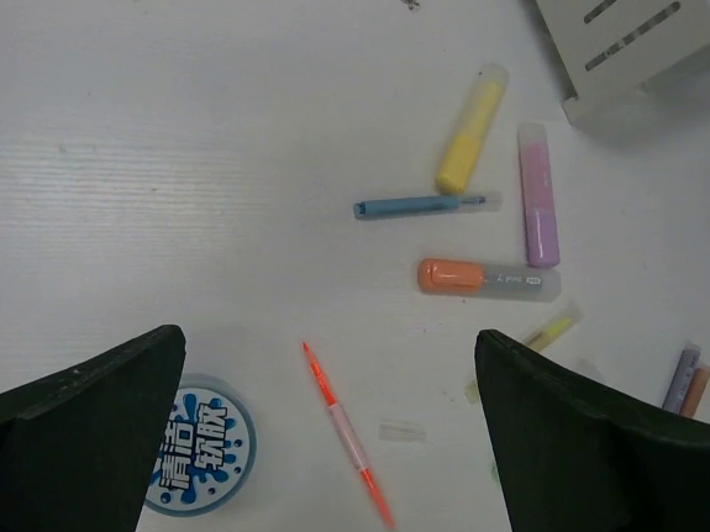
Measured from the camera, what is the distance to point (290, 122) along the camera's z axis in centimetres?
34.2

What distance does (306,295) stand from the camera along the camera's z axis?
0.326m

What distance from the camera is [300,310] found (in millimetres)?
323

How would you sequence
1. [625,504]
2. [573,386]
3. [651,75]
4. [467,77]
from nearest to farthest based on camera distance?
[625,504], [573,386], [651,75], [467,77]

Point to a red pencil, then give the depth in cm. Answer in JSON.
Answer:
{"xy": [347, 432], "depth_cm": 31.6}

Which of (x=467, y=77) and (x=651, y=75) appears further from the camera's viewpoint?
(x=467, y=77)

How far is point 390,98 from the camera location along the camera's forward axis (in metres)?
0.370

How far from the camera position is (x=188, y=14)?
0.332 meters

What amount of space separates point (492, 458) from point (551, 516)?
0.278 metres

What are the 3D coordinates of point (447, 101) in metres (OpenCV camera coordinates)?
(0.072, -0.129, 0.384)

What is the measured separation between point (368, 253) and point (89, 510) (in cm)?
26.5

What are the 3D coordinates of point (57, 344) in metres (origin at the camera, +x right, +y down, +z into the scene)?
(-0.175, 0.047, 0.277)

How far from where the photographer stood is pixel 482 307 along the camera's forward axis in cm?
36.6

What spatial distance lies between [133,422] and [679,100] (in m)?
0.539

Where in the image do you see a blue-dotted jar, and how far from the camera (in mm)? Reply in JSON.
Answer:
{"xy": [201, 453], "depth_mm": 229}

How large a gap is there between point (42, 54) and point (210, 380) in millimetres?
230

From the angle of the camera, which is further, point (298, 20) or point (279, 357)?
point (298, 20)

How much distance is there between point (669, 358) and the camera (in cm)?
41.3

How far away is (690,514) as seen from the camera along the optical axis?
0.058m
